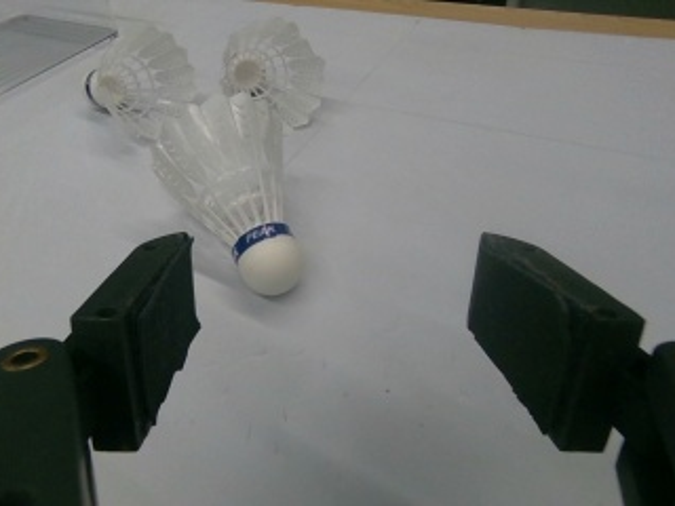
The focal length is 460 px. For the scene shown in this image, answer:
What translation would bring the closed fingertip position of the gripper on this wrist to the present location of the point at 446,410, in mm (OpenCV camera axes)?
(36, 44, 38)

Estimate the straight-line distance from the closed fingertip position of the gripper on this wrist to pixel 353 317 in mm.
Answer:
66

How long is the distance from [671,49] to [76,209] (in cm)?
39.0

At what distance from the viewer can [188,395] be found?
155 mm

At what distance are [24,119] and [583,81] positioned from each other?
370 millimetres

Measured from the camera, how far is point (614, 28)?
1.184 ft

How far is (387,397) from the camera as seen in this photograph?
0.503ft

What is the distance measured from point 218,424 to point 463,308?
0.322 ft

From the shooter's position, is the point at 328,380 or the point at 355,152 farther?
the point at 355,152

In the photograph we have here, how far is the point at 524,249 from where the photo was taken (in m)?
0.093

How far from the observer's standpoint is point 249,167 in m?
0.180

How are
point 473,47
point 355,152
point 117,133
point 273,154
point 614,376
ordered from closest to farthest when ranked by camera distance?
point 614,376 → point 273,154 → point 355,152 → point 117,133 → point 473,47

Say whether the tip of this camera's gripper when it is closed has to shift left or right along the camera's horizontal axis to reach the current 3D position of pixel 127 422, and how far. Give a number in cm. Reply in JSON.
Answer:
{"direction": "left", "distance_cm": 3.1}

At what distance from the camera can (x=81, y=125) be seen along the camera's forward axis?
0.288m

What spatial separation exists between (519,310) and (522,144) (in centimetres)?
19.2

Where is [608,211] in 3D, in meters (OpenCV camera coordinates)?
(0.120, -0.018, 0.216)

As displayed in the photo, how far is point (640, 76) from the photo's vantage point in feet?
0.994

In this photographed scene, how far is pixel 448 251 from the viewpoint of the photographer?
0.199 metres

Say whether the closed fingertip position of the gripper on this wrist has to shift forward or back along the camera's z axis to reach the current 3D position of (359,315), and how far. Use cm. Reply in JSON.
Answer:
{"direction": "forward", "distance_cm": 6.4}

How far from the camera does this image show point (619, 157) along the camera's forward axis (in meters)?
0.245

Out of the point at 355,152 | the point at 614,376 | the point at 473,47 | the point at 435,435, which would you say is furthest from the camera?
the point at 473,47

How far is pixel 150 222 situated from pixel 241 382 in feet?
0.338

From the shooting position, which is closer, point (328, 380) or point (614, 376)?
point (614, 376)

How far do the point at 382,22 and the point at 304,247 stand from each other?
0.269 meters

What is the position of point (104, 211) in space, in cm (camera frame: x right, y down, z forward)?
(-12.0, -2.1, 22.5)

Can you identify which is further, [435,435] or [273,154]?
[273,154]

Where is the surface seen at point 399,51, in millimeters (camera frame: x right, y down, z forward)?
(45, -148, 342)
